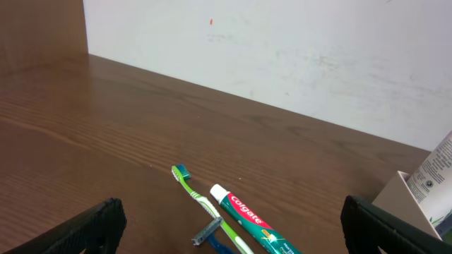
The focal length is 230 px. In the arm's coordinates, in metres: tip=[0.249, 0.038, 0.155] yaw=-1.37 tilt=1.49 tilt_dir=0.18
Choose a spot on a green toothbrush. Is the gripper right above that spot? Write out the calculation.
Green toothbrush: pixel (179, 171)
Going straight down, the gripper lands: below the picture
Error right in the picture ≈ -0.034 m
Error up in the picture ≈ 0.185 m
Picture right, in the arm's axes = (cos(yaw), sin(yaw)) = (cos(-1.37), sin(-1.37)) = (0.199, -0.980)
Picture up, in the arm's axes = (-sin(yaw), cos(yaw)) = (0.980, 0.199)
Move = error right × picture right + error up × picture up = -0.034 × (0.199, -0.980) + 0.185 × (0.980, 0.199) = (0.175, 0.070) m
New position = tip + move = (0.249, 0.038) + (0.175, 0.070) = (0.424, 0.108) m
Distance to move = √(0.175² + 0.070²) = 0.188 m
Lined up (within 0.02 m)? 0.188 ≥ 0.02, so no
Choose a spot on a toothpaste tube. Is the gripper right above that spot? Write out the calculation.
Toothpaste tube: pixel (278, 243)
Going straight down, the gripper lands: below the picture
Error right in the picture ≈ 0.095 m
Error up in the picture ≈ 0.090 m
Picture right, in the arm's axes = (cos(yaw), sin(yaw)) = (cos(-1.37), sin(-1.37)) = (0.199, -0.980)
Picture up, in the arm's axes = (-sin(yaw), cos(yaw)) = (0.980, 0.199)
Move = error right × picture right + error up × picture up = 0.095 × (0.199, -0.980) + 0.090 × (0.980, 0.199) = (0.107, -0.075) m
New position = tip + move = (0.249, 0.038) + (0.107, -0.075) = (0.356, -0.037) m
Distance to move = √(0.107² + (-0.075)²) = 0.131 m
Lined up (within 0.02 m)? 0.131 ≥ 0.02, so no
